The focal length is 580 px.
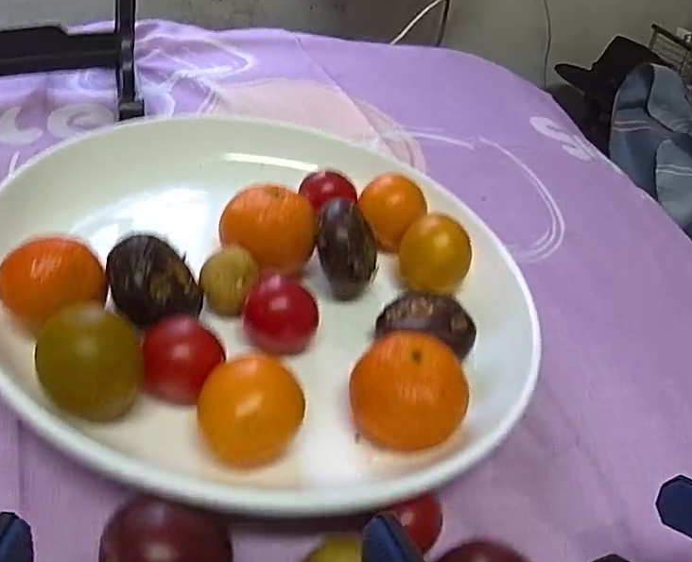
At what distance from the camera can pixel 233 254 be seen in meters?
0.242

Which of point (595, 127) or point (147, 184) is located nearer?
point (147, 184)

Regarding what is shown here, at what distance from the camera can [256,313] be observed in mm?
224

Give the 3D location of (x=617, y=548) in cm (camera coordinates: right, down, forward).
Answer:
(12.5, 10.6, 21.5)

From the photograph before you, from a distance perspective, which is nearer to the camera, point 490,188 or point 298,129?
point 298,129

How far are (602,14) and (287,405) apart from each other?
4.652 ft

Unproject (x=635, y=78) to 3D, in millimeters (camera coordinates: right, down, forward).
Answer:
(590, -409, 1002)

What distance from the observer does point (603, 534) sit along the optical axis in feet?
0.717

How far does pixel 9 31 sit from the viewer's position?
349 mm

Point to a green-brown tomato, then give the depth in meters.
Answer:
(88, 361), 0.169 meters

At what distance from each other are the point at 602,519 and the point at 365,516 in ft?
0.373

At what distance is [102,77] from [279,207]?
0.267m

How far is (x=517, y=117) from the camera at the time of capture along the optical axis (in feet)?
1.709

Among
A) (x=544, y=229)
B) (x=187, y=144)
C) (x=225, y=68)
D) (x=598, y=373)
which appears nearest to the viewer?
(x=598, y=373)

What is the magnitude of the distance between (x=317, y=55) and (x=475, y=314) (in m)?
0.331

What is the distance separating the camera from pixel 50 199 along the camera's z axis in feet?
0.853

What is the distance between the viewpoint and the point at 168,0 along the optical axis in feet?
3.101

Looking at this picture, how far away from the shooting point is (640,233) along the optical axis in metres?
0.426

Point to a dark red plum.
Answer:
[164, 561]

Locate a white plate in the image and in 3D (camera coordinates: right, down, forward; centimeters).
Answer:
(110, 172), at (-12.3, -6.2, 29.2)
